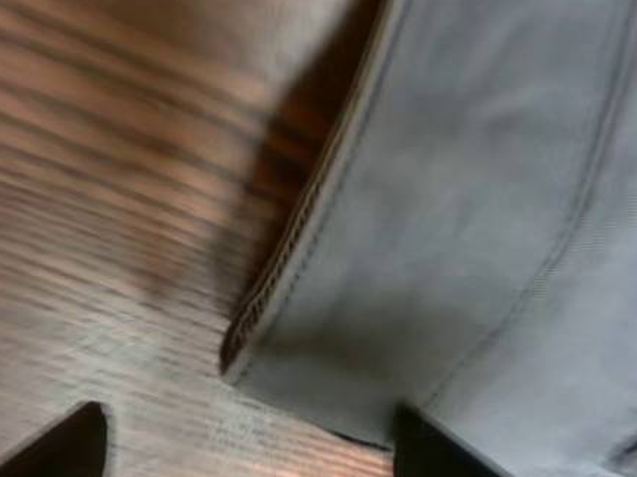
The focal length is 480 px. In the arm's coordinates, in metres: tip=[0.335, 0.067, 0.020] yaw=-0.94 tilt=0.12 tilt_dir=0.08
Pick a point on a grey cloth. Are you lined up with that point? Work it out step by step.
Grey cloth: at (489, 292)
Where the gripper would land: (244, 358)
Error right in the image ≈ 0.066 m
Error up in the image ≈ 0.012 m
Image right, in the arm's axes = (cos(yaw), sin(yaw)) = (cos(-0.94), sin(-0.94)) = (0.590, -0.808)
Image up, in the arm's axes = (-sin(yaw), cos(yaw)) = (0.808, 0.590)
Move = error right · image right + error up · image up = 0.066 · (0.590, -0.808) + 0.012 · (0.808, 0.590) = (0.049, -0.046) m
Target = tip + move = (0.335, 0.067) + (0.049, -0.046) = (0.384, 0.021) m
Length of the move = √(0.049² + (-0.046)²) = 0.067 m
Lined up (within 0.02 m)? 0.067 ≥ 0.02, so no
